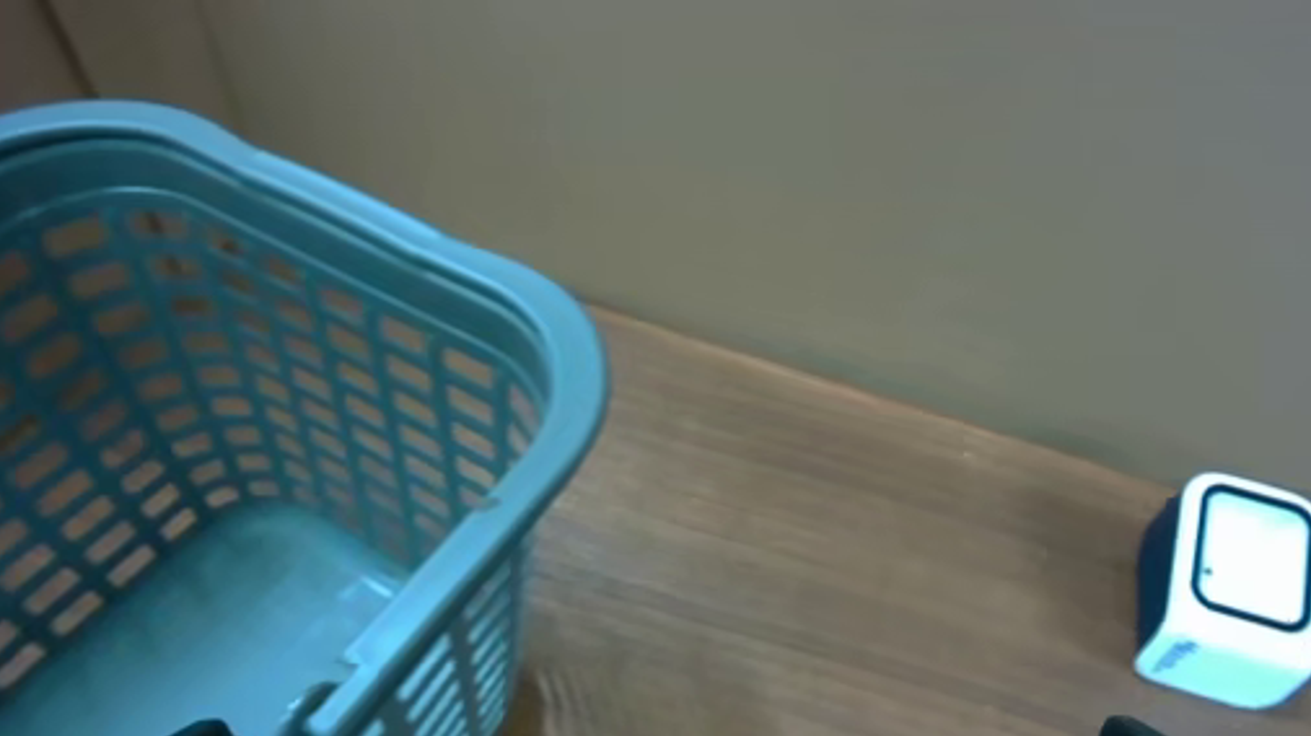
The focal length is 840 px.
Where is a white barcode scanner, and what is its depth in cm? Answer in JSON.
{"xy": [1234, 545], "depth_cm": 51.7}
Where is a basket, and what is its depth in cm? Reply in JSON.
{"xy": [221, 405], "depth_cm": 46.3}
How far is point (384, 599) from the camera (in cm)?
50.8
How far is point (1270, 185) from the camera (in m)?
0.478
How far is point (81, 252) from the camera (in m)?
0.374
